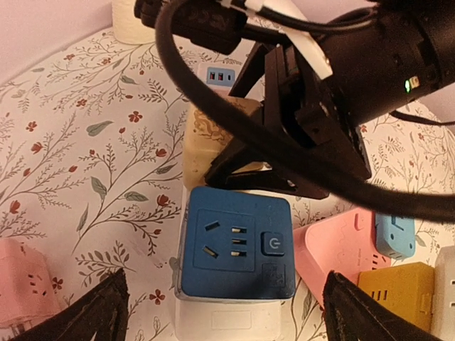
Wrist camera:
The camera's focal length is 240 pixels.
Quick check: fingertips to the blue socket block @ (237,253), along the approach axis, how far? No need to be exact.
approximately 1 inch

